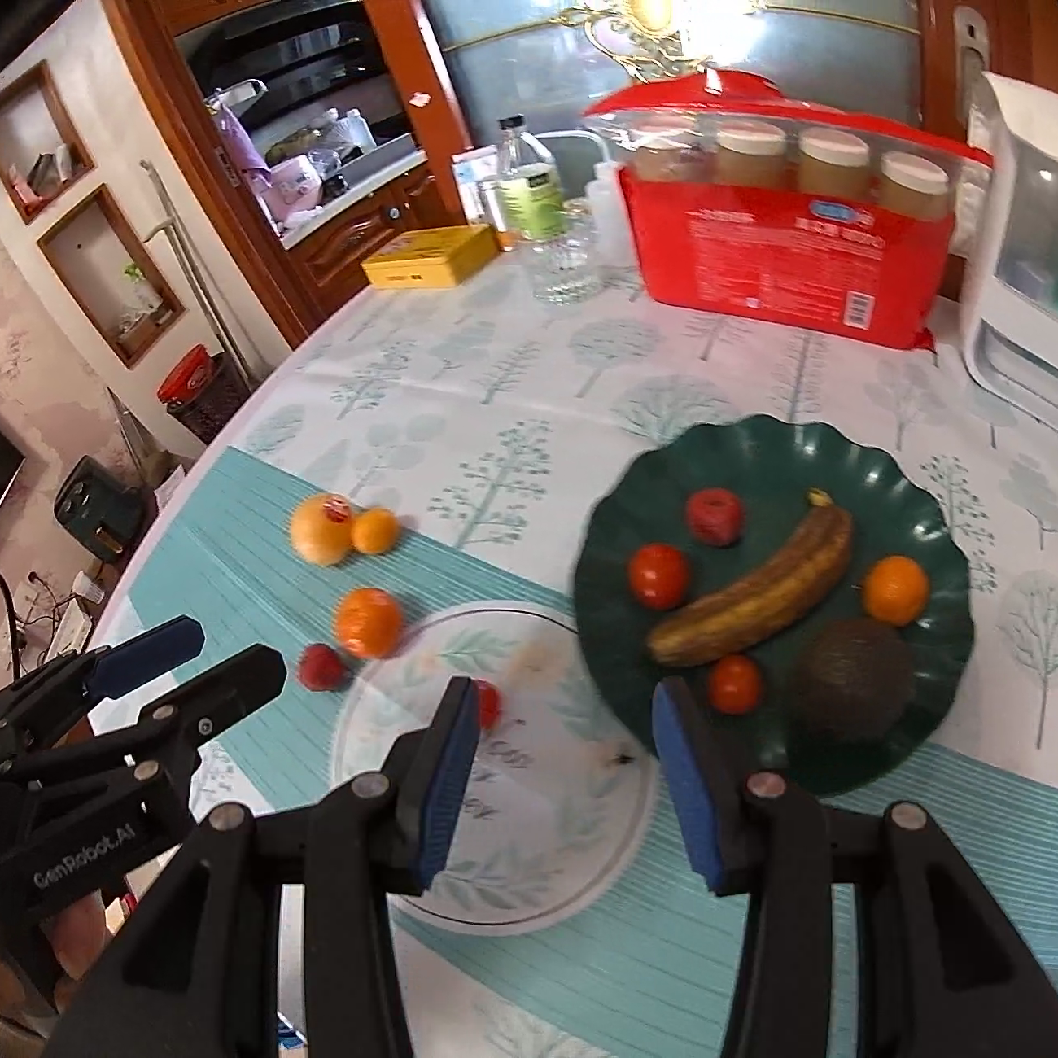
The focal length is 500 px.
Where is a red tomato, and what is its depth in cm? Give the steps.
Position in the image: (656, 570)
Opposite edges: (659, 544), (659, 609)
Apparent span = 609 − 544 = 65 px
Actual span ≈ 3.7 cm
Distance from the camera = focal length × actual span / apparent span = 500 × 3.7 / 65 = 28.5 cm
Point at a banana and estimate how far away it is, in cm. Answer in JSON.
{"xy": [733, 618], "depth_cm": 23.8}
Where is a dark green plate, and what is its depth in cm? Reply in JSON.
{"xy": [769, 461], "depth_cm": 31.0}
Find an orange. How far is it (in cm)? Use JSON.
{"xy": [896, 585], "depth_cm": 22.5}
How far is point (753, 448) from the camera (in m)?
0.31
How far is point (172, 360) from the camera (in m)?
1.14
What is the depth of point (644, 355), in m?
0.41
